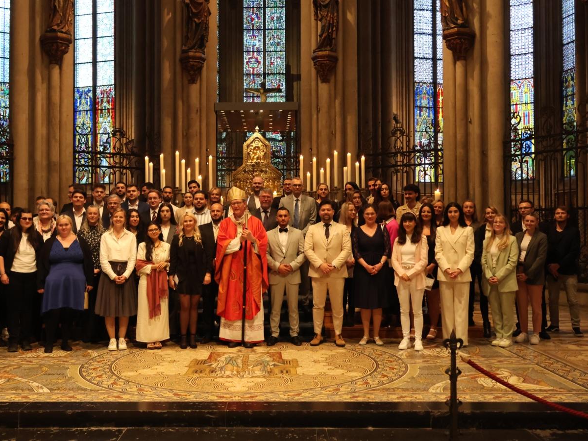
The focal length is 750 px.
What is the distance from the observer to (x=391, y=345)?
8983 mm

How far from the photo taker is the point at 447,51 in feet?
47.5

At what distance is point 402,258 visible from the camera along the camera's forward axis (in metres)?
8.89

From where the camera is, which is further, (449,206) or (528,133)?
(528,133)

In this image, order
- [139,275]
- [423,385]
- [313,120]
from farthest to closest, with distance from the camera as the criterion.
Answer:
[313,120] → [139,275] → [423,385]

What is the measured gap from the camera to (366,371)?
7.42 meters

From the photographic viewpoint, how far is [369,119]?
68.4ft

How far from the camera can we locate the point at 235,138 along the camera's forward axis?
2194 centimetres

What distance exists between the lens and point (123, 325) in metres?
8.68

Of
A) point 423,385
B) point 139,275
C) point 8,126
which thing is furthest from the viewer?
point 8,126

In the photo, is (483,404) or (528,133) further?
(528,133)

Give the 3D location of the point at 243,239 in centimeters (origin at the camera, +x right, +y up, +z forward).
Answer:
(-60, -23, 884)

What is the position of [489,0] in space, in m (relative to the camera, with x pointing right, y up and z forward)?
(3.54, 3.98, 13.71)

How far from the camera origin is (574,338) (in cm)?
935

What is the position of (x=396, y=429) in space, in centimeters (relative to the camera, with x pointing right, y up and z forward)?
(78, -161, 578)

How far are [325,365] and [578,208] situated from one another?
695 centimetres

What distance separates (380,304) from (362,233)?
87cm

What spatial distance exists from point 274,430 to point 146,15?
16.3 metres

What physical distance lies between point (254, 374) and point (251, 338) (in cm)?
162

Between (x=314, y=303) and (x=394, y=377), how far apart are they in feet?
6.94

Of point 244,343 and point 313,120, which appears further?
point 313,120

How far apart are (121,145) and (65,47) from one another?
2476 mm

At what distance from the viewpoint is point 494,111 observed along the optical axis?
13769 millimetres
